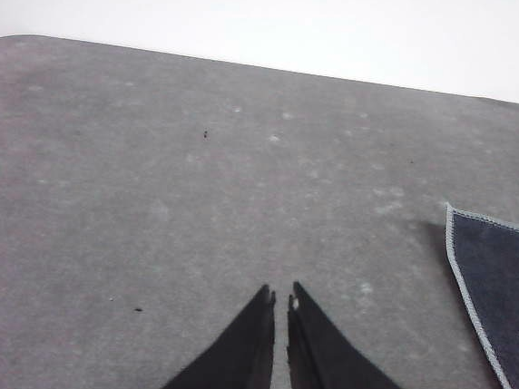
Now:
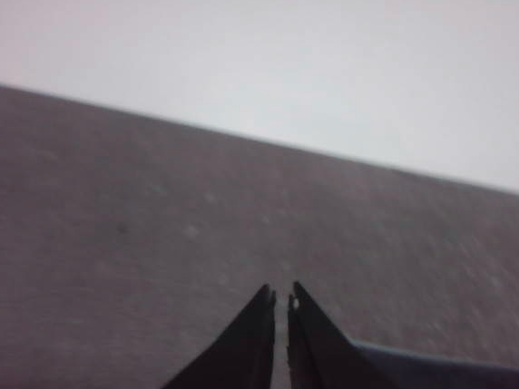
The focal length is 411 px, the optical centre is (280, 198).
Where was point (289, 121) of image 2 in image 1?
[355, 46]
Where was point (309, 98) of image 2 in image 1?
[375, 17]
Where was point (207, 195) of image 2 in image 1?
[277, 110]
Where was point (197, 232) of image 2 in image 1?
[272, 136]
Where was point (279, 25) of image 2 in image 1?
out of view
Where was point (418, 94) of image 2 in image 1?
[496, 0]
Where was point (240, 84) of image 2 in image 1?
[301, 10]
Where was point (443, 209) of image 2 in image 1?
out of view
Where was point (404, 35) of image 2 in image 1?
out of view
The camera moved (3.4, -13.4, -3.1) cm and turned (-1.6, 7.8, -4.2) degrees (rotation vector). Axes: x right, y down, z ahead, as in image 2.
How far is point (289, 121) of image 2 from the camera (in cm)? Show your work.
Same point in image 1: (355, 46)
Lens distortion: small
Corrected for the turn = (355, 46) rotated by (1.6, -7.8, 4.2) degrees = (310, 39)
Disparity in y = 39 - 121 = -82 px
Pixels from centre = 39 - 198 = -159 px
Depth = (focal length * move down - pixels from centre * move ahead) / disparity = (411 * (-13.4) - (-159) * (-3.1)) / (-82) = (-5507.4 - 492.9) / (-82) = -6000.3 / (-82) = 73.2 cm
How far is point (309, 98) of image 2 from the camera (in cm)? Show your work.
Same point in image 1: (375, 17)
Lens distortion: small
Corrected for the turn = (375, 17) rotated by (1.6, -7.8, 4.2) degrees = (332, 13)
Disparity in y = 13 - 98 = -85 px
Pixels from centre = 13 - 198 = -185 px
Depth = (focal length * move down - pixels from centre * move ahead) / disparity = (411 * (-13.4) - (-185) * (-3.1)) / (-85) = (-5507.4 - 573.5) / (-85) = -6080.9 / (-85) = 71.5 cm
